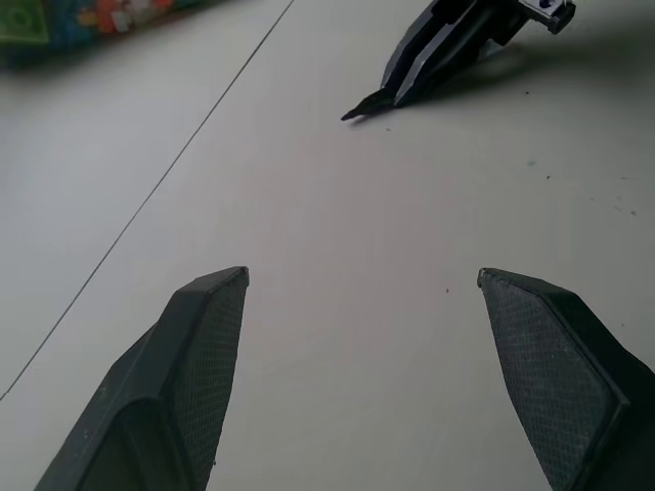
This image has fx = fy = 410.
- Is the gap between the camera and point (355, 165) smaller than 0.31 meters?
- yes
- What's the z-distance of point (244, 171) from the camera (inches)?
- 8.3 inches
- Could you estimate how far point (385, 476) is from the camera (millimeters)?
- 122 millimeters
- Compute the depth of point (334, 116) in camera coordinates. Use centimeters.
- 22.5 centimeters
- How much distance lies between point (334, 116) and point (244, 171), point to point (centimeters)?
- 6.0 centimeters
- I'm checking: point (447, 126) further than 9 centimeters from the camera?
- yes
